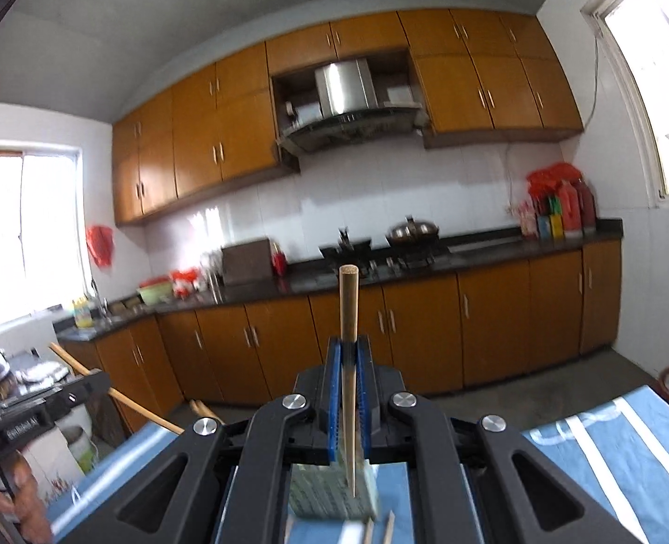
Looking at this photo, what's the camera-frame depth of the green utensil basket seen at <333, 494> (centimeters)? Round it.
29 centimeters

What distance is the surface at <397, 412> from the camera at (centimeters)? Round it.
7 centimeters

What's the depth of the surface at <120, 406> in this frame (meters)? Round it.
1.21 meters

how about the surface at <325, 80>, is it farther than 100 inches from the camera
nope

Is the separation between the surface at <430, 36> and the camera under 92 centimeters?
nope

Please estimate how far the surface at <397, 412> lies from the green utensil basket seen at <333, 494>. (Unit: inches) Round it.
13 inches

